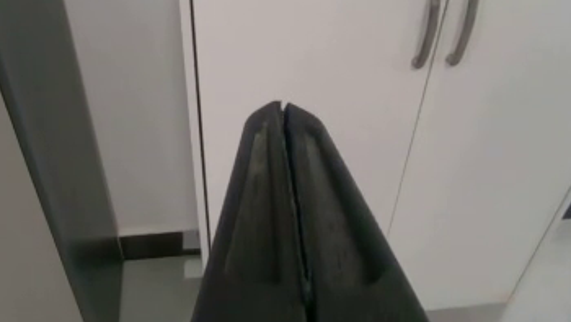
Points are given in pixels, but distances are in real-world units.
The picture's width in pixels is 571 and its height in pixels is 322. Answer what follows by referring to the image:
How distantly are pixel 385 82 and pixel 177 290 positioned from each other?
591 millimetres

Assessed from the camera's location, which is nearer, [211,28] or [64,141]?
[211,28]

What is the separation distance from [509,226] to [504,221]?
1.3 cm

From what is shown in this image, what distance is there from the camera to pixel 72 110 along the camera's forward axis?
659 mm

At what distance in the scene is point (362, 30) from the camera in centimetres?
46.4

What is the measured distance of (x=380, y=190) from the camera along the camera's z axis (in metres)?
0.600

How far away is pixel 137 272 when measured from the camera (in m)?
0.951

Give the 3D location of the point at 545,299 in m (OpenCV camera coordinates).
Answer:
(0.442, 0.236, 0.957)

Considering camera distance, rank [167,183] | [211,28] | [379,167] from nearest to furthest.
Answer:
[211,28]
[379,167]
[167,183]

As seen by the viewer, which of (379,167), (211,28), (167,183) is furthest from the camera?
(167,183)

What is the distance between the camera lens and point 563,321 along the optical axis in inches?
36.72

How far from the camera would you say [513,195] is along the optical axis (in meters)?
0.655

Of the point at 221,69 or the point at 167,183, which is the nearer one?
the point at 221,69

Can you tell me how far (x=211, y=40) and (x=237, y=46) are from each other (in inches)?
0.91

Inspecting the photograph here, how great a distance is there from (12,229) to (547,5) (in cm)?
57.2

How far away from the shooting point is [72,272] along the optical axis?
0.622 metres

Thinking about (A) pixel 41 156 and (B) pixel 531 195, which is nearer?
(A) pixel 41 156

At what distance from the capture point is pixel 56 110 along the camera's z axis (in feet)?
1.914

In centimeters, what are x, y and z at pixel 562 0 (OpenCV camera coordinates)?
(24.3, -14.1, 48.7)

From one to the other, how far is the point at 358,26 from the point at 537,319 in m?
0.698

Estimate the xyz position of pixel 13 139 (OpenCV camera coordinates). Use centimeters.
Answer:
(-25.7, -2.0, 48.3)

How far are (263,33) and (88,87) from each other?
0.382 meters

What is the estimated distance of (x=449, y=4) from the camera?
1.529 ft
